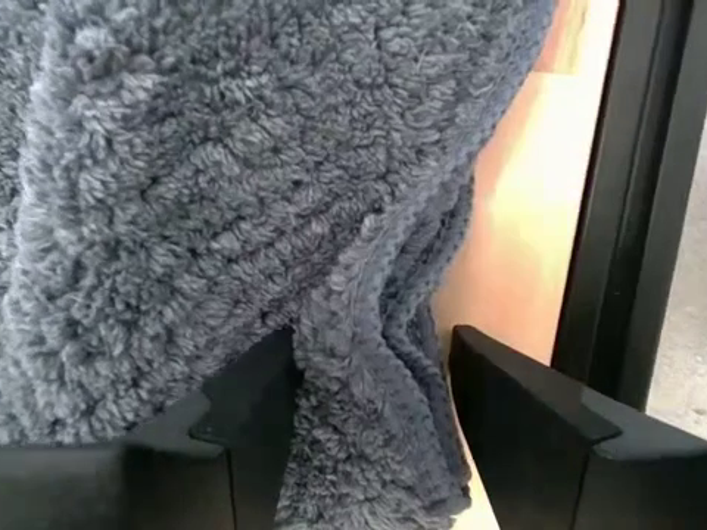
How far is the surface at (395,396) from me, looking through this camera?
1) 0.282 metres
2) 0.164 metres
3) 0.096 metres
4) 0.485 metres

3)

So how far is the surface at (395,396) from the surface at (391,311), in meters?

0.017 metres

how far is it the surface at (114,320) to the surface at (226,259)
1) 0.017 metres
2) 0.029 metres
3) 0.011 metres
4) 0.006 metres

2)

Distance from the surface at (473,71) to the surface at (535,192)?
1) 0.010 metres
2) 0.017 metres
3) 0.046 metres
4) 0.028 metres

4)

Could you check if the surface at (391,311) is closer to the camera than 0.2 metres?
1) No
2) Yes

2)

